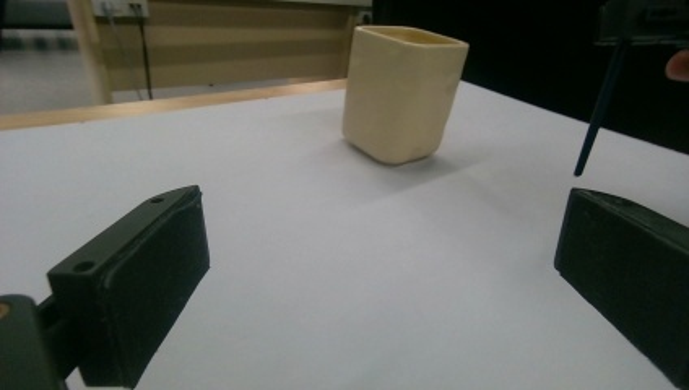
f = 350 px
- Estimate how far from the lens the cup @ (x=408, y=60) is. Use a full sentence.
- The range from the camera to the cup @ (x=408, y=60) is 11.1 inches.
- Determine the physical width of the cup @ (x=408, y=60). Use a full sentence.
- Measured across, the cup @ (x=408, y=60) comes to 3.9 inches.
